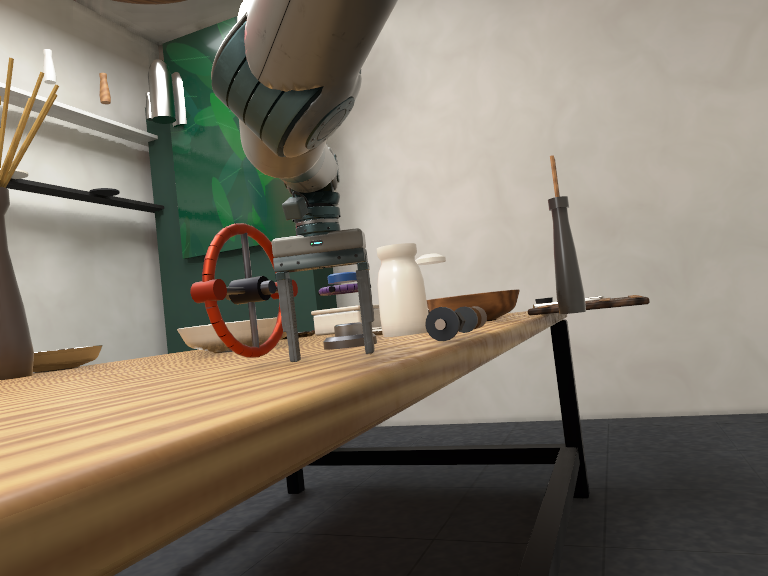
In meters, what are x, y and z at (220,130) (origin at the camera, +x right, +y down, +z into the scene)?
(-1.288, -1.241, 4.448)

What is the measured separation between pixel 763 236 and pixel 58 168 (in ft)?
15.743

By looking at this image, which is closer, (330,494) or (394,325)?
(394,325)

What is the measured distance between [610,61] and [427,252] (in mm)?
1797

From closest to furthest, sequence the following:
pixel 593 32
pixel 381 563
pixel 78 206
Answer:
pixel 381 563 < pixel 593 32 < pixel 78 206

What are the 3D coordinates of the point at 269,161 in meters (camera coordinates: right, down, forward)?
(-0.110, -0.122, 0.545)

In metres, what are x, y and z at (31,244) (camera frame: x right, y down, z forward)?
(-2.419, -0.299, 3.875)

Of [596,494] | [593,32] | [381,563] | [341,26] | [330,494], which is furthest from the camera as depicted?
[593,32]

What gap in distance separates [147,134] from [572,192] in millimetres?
3392

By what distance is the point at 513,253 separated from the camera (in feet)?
13.237

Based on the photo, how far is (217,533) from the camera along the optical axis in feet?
8.015

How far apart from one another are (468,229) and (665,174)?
4.390 feet

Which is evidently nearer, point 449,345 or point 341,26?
point 341,26

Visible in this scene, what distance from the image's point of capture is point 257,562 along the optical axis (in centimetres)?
208.9

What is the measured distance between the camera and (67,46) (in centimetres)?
434.7

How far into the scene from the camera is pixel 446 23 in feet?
13.872

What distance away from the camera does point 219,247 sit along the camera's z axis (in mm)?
753

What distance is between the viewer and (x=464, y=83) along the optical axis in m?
4.174

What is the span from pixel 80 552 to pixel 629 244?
155.64 inches

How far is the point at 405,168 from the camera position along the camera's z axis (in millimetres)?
4347

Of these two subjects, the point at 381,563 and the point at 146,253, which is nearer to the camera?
the point at 381,563

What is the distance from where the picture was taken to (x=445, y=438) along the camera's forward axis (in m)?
3.753

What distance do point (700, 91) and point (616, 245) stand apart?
3.564 ft
